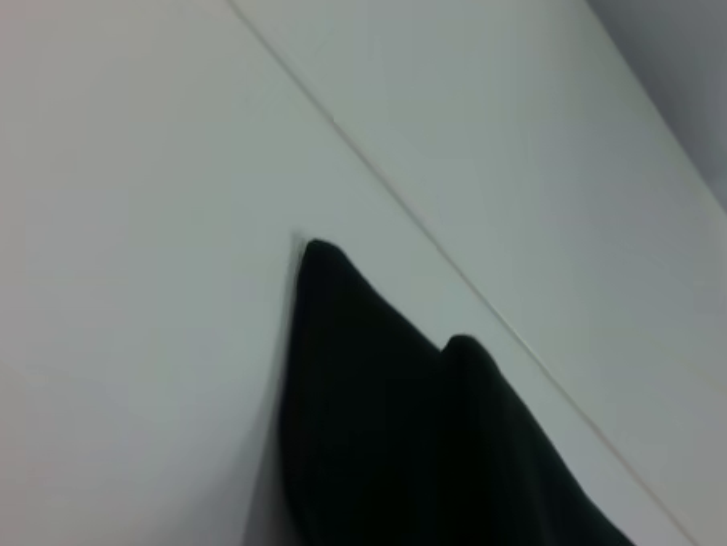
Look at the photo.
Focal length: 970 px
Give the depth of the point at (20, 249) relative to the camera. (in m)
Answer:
0.221
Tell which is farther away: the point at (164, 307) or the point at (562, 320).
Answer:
point at (562, 320)
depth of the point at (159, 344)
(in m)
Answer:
0.245
